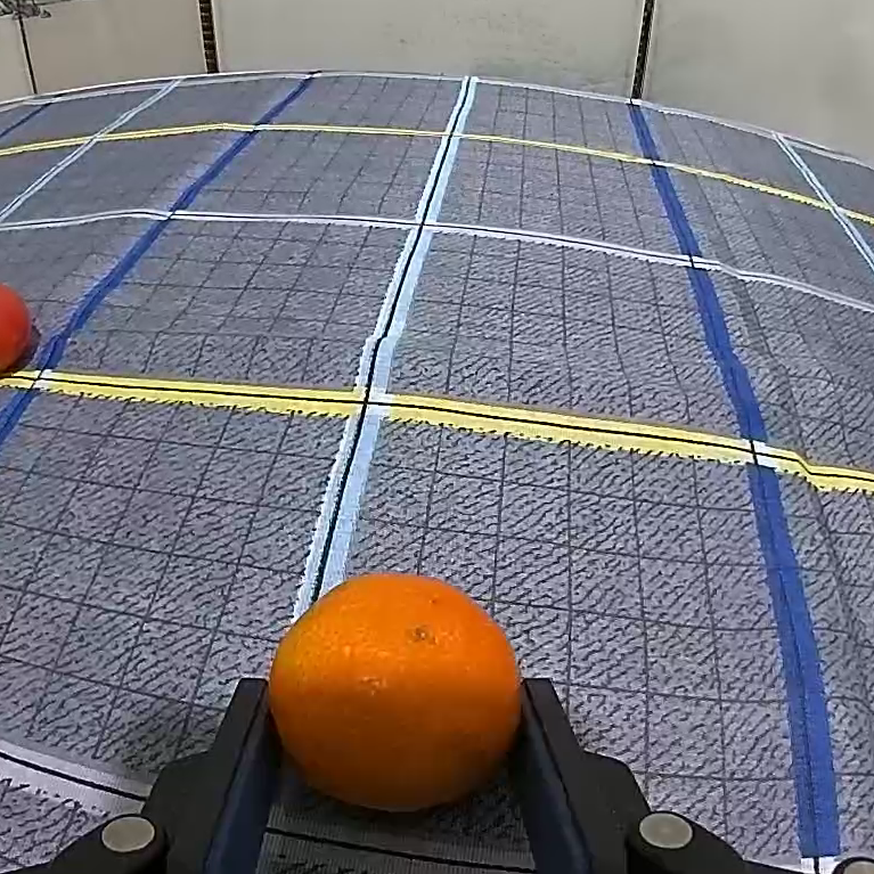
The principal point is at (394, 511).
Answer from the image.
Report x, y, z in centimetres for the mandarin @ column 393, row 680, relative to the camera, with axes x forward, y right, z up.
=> 9.9, 0.0, -2.3
